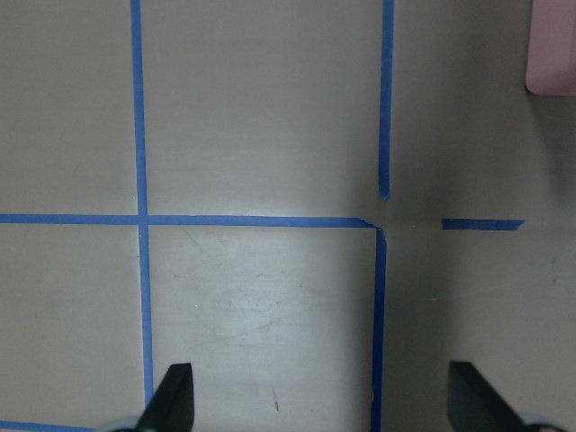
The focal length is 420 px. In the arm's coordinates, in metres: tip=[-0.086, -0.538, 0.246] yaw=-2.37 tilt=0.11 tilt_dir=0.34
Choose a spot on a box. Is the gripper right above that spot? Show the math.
Box: pixel (553, 54)
Going straight down, the gripper lands at: (330, 258)
Error right in the picture: about 0.176 m
Error up in the picture: about 0.168 m
Picture right, in the arm's axes = (cos(yaw), sin(yaw)) = (cos(-2.37), sin(-2.37)) = (-0.717, -0.697)
Picture up, in the arm's axes = (-sin(yaw), cos(yaw)) = (0.697, -0.717)
Move = error right * picture right + error up * picture up = 0.176 * (-0.717, -0.697) + 0.168 * (0.697, -0.717) = (-0.009, -0.243) m
Target = tip + move = (-0.086, -0.538) + (-0.009, -0.243) = (-0.095, -0.781) m
Distance to move = sqrt((-0.009)^2 + (-0.243)^2) = 0.243 m
Lined up (within 0.02 m)? 0.243 >= 0.02, so no
